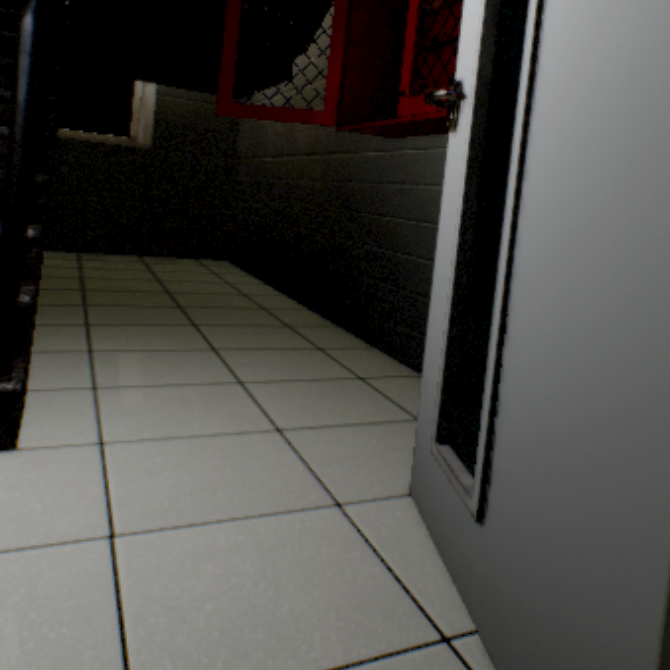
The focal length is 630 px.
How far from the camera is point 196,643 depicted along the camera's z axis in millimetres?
1147

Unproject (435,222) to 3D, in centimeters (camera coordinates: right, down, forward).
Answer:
(45, -51, 271)

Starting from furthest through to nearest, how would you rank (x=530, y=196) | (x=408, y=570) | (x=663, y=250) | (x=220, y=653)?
(x=408, y=570) > (x=220, y=653) > (x=530, y=196) > (x=663, y=250)

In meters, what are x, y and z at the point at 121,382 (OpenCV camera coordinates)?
(-0.75, 0.14, 2.42)

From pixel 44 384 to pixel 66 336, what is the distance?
2.28 feet

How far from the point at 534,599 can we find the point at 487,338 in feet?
1.54

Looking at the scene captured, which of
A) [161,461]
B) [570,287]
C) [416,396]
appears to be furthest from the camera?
[416,396]

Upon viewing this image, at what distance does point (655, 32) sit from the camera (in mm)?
663

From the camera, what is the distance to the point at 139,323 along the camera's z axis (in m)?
3.38

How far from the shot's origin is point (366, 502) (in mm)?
1647

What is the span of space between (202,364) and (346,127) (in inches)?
48.7

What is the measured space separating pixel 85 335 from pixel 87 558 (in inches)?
73.2

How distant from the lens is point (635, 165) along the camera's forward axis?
0.70m

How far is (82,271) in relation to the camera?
4.86 metres

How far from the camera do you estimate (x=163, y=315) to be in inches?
142

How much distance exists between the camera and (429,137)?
275cm

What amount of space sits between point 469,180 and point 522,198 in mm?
292

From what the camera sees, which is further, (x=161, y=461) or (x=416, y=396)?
(x=416, y=396)

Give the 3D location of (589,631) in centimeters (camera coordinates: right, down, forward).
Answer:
(31, 35, 80)

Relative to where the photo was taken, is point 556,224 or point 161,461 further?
point 161,461

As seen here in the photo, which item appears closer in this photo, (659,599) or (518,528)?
(659,599)

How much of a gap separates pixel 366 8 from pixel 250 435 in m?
2.10

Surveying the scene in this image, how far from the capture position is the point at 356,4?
2859 mm
